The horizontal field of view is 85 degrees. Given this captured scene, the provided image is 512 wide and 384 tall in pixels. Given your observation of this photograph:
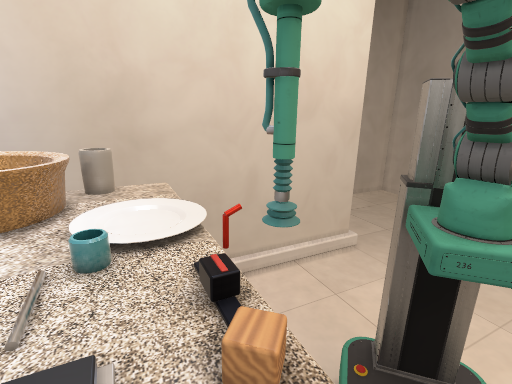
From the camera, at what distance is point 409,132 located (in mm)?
4151

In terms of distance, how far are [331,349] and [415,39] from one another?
428.4cm

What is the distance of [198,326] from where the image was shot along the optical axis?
1.148 ft

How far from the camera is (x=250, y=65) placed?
180.5 cm

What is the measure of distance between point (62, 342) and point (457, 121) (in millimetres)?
979

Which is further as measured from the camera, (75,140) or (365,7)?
(365,7)

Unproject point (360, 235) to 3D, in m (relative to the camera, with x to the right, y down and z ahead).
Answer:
(1.065, 0.443, 2.854)

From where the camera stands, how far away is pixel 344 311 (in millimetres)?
1730

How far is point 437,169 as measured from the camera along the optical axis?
81.8 cm

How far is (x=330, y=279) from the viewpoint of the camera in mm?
2068

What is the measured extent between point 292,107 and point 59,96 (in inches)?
63.64

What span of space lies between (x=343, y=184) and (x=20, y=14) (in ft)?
7.52

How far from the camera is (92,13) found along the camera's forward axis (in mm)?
1380

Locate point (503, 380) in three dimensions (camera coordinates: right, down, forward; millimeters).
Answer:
(1143, 871, 1293)

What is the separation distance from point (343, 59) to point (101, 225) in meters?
2.10

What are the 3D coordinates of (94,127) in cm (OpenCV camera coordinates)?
(-86.6, -34.6, 150.1)

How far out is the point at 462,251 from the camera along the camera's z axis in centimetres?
58.0

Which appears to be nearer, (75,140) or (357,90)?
(75,140)

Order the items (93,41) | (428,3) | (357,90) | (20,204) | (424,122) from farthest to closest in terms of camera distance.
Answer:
(428,3)
(357,90)
(93,41)
(424,122)
(20,204)

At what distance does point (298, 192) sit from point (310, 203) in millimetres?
168

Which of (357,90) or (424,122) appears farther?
(357,90)

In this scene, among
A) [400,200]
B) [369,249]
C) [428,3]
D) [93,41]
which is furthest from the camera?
[428,3]

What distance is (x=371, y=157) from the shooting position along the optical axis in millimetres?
4394
